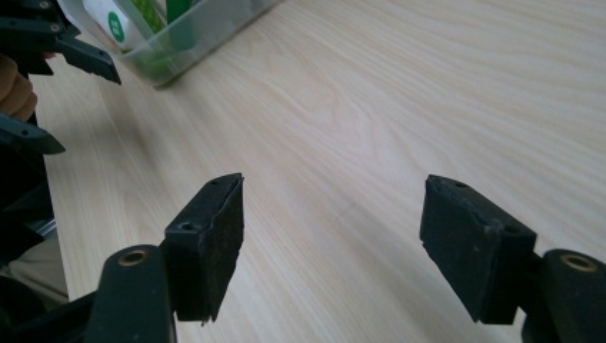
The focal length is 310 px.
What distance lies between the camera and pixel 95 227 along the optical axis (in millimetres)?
258

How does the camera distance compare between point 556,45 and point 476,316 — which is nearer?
point 476,316

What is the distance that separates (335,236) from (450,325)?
7.6cm

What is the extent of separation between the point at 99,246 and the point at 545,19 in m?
0.384

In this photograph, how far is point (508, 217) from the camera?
0.071m

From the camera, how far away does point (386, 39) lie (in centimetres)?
27.0

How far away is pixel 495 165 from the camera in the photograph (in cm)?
18.5

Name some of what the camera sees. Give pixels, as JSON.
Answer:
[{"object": "clear plastic tub", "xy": [193, 36]}]

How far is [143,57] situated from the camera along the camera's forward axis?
0.292 m

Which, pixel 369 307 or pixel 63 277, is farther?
pixel 63 277

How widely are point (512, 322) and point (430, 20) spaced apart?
26.2cm

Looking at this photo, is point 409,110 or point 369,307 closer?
point 369,307

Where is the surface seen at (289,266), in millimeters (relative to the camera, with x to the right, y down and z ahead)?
(-8, 59, 192)

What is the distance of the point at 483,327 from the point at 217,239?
141 millimetres

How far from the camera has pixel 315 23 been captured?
0.313 metres

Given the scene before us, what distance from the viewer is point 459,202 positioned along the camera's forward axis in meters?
0.081

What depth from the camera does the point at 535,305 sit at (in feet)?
0.209

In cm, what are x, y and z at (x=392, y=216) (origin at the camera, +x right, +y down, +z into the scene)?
(5.4, 2.7, 18.9)
